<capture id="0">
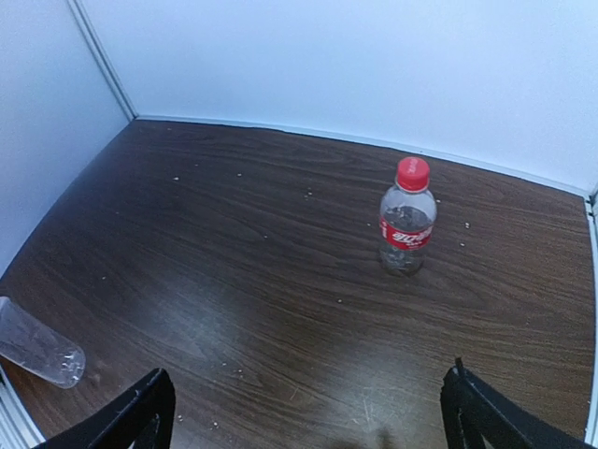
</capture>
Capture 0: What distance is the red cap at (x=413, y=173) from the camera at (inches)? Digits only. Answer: 10.8
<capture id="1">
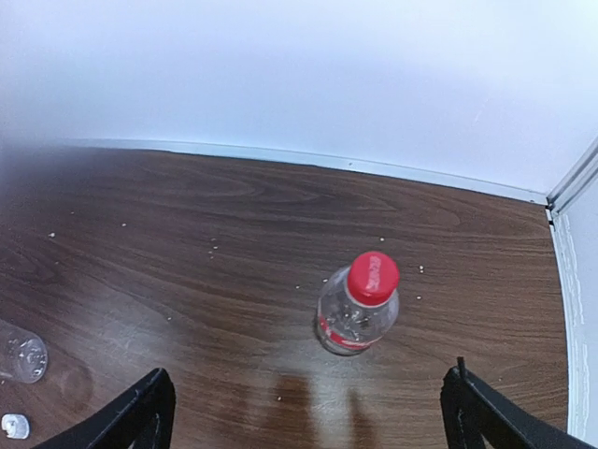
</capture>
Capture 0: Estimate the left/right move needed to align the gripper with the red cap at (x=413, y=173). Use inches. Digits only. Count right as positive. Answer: +3.8
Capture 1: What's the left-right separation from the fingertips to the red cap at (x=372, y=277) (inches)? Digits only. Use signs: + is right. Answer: +1.5
